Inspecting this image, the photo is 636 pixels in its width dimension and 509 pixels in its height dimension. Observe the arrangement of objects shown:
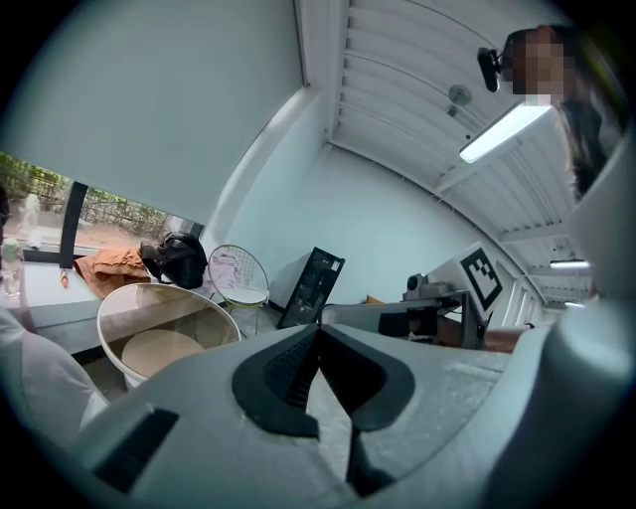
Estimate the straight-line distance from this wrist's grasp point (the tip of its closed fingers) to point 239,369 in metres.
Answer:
0.072

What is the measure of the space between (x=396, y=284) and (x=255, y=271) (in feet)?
6.372

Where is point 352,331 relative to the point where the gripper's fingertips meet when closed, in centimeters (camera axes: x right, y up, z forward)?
(1.4, 0.0, -2.0)

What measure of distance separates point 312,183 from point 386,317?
7.657ft

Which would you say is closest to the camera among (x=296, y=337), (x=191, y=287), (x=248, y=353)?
(x=248, y=353)

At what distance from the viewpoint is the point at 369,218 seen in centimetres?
216.3

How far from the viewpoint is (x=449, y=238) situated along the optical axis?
7.138 feet

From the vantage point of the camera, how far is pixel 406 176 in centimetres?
213.9

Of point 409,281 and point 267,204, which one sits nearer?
point 409,281

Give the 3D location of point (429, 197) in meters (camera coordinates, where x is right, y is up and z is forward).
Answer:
(1.964, 0.933, 2.219)

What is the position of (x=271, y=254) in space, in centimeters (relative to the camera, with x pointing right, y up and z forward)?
(-66.2, -6.8, 208.6)

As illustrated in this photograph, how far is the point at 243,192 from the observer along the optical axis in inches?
42.95

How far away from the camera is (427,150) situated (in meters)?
1.645

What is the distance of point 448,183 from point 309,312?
2686 mm

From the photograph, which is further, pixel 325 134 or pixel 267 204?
pixel 325 134

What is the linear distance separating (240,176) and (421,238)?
2.589 m

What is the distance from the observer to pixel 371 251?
6.985ft

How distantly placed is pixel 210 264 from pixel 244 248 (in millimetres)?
588

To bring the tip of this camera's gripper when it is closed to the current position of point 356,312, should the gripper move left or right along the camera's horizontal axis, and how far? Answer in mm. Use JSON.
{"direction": "right", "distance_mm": 25}

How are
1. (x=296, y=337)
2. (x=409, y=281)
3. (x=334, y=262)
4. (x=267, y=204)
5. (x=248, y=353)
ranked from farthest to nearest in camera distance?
(x=334, y=262)
(x=267, y=204)
(x=409, y=281)
(x=296, y=337)
(x=248, y=353)

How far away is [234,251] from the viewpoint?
1.150m

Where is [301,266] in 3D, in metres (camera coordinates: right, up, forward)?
(-0.235, -0.236, 2.093)

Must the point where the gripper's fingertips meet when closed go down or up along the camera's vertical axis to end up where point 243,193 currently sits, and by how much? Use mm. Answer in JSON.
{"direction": "up", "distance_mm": 509}

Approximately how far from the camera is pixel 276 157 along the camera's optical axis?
1220 mm

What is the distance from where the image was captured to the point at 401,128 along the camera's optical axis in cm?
155.8

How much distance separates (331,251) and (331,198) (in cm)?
78.8

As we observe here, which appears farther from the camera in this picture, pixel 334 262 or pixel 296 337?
pixel 334 262
